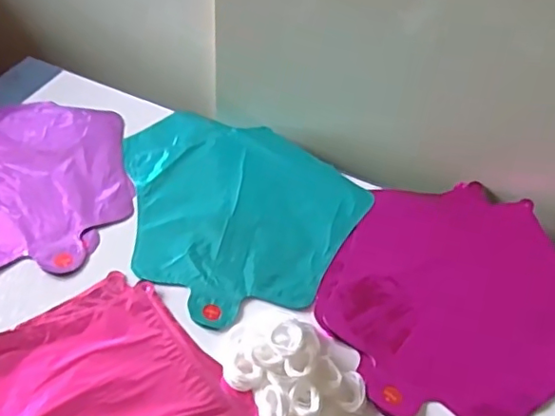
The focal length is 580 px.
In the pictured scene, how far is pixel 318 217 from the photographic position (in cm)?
56.5

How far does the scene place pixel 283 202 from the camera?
57.7cm

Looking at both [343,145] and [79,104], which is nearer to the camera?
[79,104]

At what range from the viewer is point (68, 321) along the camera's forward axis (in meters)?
0.462

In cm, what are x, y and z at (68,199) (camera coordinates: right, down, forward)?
(-20.5, -0.8, 55.3)

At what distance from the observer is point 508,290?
524 mm

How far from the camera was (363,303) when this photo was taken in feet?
1.649

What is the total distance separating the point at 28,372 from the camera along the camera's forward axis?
1.405 ft

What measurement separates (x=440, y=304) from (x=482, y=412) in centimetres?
9.8

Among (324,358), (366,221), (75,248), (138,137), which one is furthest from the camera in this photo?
(138,137)

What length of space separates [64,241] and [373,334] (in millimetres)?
289

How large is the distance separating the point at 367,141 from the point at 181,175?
265 mm

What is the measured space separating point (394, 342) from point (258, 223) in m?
0.167

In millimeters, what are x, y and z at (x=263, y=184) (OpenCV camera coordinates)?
(-14, -24, 591)

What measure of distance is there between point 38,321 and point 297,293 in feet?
0.720

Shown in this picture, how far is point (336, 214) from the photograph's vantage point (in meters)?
0.569

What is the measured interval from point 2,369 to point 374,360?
0.955 feet

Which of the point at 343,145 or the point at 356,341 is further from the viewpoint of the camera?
the point at 343,145

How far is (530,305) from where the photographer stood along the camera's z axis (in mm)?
513

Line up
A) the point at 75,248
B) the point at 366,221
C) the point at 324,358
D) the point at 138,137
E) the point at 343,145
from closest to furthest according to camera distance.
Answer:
the point at 324,358 < the point at 75,248 < the point at 366,221 < the point at 138,137 < the point at 343,145

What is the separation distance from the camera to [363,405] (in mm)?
435

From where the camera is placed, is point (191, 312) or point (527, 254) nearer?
point (191, 312)

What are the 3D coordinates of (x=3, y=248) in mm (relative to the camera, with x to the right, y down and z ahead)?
(-250, 37, 508)
